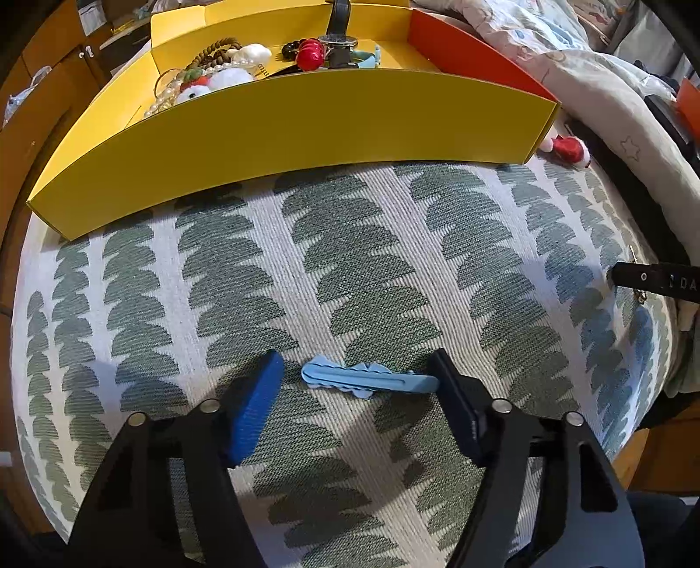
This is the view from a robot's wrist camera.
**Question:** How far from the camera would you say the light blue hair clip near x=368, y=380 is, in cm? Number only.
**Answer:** 10.6

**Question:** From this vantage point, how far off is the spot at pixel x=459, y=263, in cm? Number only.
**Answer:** 12.7

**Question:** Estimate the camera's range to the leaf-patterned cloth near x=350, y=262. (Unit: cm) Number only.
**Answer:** 12.8

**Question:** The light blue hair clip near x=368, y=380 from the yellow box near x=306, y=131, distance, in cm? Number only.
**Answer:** 11.2

